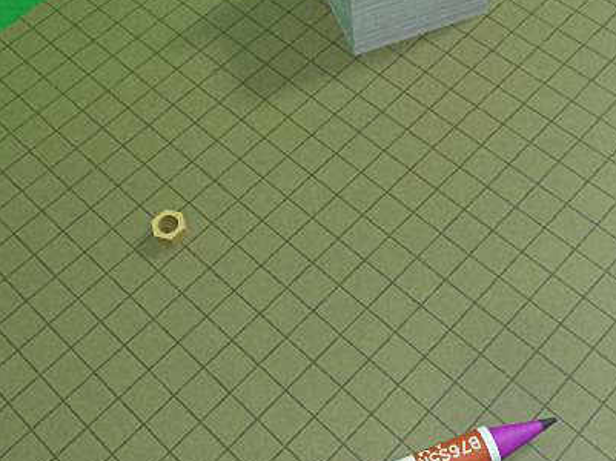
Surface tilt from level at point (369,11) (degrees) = 90
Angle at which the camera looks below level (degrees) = 60
